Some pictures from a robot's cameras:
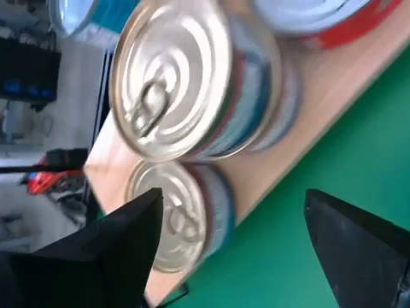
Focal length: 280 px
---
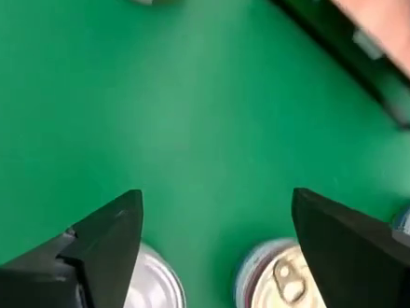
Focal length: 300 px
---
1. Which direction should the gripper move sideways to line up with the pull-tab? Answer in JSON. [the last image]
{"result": "right"}
